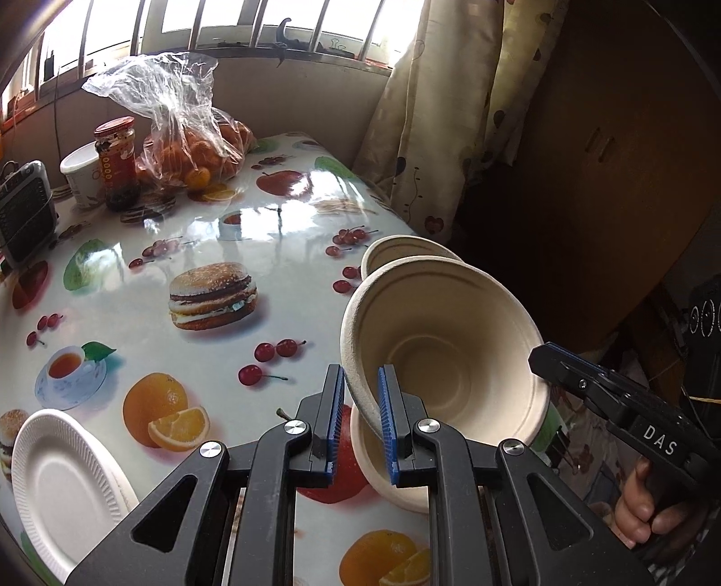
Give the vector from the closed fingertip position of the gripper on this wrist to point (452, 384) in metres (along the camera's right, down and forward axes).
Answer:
(0.065, 0.022, 0.048)

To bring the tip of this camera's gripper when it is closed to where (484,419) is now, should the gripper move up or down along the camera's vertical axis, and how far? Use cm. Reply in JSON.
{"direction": "down", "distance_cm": 4.0}

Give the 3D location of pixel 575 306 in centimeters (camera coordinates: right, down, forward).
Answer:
(69.6, 1.1, 68.8)

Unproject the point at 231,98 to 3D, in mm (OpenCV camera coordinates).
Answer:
(-278, -446, 437)

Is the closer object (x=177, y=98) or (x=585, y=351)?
(x=177, y=98)

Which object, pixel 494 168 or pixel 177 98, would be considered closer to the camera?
pixel 177 98

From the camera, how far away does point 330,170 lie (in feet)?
1.49

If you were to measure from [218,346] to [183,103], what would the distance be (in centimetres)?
39.4

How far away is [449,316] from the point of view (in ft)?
0.60

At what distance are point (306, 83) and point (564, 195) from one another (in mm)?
805

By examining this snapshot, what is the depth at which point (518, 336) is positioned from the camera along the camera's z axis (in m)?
0.16

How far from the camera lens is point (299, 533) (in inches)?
5.69

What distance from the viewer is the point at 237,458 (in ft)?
0.22

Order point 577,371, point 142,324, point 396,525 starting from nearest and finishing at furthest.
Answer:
point 577,371, point 396,525, point 142,324

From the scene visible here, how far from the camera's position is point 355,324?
0.13 m

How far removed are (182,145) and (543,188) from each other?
95.6cm

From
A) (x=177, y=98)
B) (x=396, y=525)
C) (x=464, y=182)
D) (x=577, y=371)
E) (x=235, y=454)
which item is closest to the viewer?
(x=235, y=454)

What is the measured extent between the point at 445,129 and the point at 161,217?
518 mm

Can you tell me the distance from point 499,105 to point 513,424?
2.880 feet

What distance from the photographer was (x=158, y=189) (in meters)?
0.32

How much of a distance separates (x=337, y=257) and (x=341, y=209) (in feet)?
0.34

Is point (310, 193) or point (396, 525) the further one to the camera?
point (310, 193)

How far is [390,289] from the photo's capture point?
0.530 feet

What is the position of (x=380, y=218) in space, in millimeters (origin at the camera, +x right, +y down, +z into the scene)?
(32, -123, 394)

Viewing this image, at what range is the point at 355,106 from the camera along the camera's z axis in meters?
0.60

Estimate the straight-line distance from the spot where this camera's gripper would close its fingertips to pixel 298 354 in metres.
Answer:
0.12

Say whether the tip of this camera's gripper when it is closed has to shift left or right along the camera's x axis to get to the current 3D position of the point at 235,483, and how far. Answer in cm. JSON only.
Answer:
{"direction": "left", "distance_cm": 3.5}
